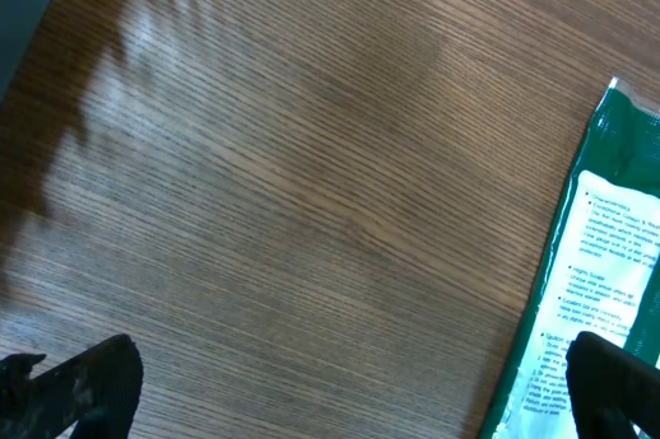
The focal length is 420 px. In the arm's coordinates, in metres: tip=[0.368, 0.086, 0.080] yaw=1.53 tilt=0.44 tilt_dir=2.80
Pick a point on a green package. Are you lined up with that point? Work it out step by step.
Green package: pixel (649, 280)
Where the gripper would land: (325, 276)
Gap right in the picture ≈ 0.158 m
Gap up in the picture ≈ -0.004 m
Picture right, in the arm's axes = (cos(yaw), sin(yaw)) = (cos(1.53), sin(1.53)) = (0.041, 0.999)
Picture up, in the arm's axes = (-sin(yaw), cos(yaw)) = (-0.999, 0.041)
Move = gap right × picture right + gap up × picture up = 0.158 × (0.041, 0.999) + (-0.004) × (-0.999, 0.041) = (0.010, 0.158) m
Target = tip + move = (0.368, 0.086) + (0.010, 0.158) = (0.378, 0.244) m
Distance to move = √(0.010² + 0.158²) = 0.158 m
Lined up (within 0.02 m)? 0.158 ≥ 0.02, so no
